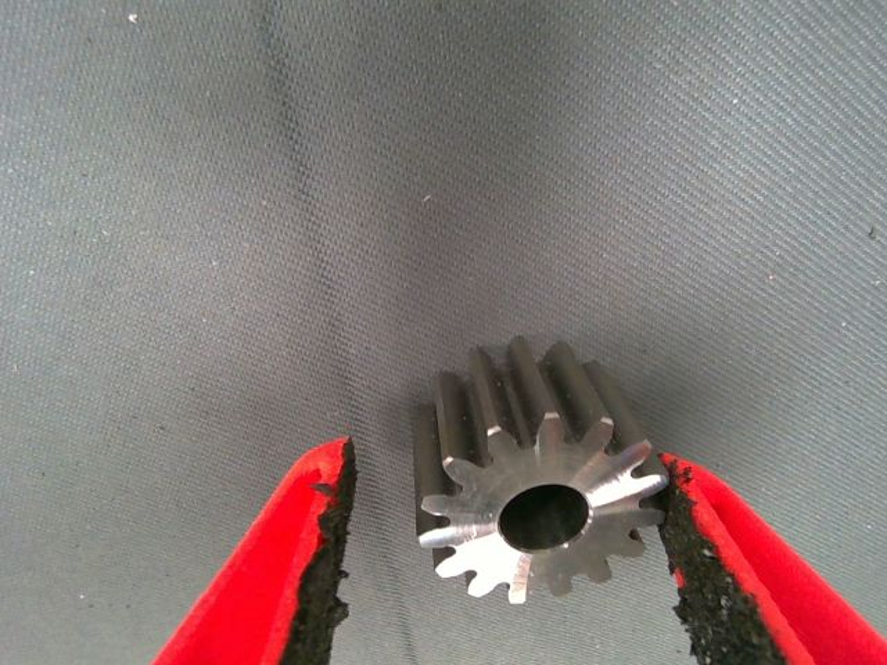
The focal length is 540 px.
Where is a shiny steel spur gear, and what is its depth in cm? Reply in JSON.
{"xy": [537, 470], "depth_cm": 8.0}
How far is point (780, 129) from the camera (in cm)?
8.7
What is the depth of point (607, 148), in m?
0.086
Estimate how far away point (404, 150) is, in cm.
8.3
